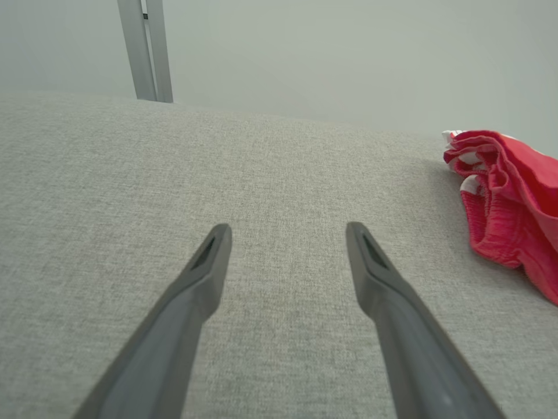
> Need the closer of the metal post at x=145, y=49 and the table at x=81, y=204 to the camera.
table
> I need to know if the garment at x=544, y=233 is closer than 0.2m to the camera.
Yes.
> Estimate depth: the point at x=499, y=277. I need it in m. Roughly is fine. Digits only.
0.17
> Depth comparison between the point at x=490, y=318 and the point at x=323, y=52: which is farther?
point at x=323, y=52
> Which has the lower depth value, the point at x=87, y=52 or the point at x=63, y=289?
point at x=63, y=289
